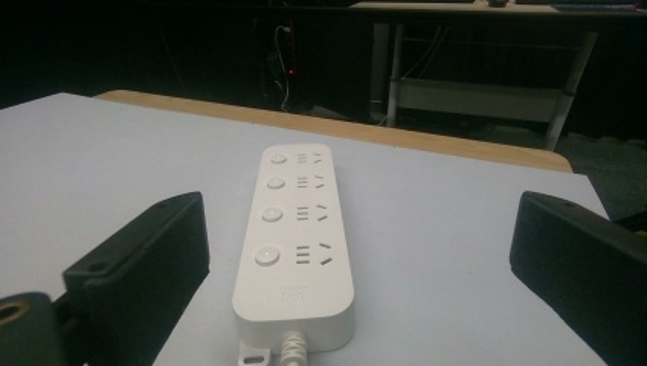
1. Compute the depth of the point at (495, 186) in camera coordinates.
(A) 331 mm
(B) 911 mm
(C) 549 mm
A
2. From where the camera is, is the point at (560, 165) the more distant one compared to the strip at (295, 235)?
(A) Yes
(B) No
A
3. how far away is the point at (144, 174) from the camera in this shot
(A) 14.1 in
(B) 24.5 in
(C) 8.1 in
A
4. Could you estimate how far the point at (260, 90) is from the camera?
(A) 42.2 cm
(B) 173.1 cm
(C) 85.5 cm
B
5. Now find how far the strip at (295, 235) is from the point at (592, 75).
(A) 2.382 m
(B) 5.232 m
A
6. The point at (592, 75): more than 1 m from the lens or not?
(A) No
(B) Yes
B
